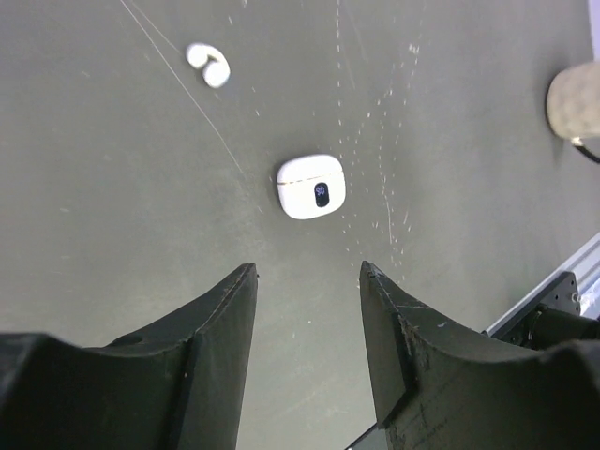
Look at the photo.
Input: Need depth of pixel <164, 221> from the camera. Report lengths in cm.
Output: 24.1 cm from the camera.
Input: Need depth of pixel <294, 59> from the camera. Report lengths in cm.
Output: 27.7 cm from the camera.
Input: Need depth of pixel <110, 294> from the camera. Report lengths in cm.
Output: 22.8 cm from the camera.
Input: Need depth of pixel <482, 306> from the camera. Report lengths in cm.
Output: 41.3 cm from the camera.
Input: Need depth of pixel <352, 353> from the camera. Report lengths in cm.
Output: 32.6 cm from the camera.
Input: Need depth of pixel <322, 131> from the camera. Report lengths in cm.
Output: 29.3 cm from the camera.
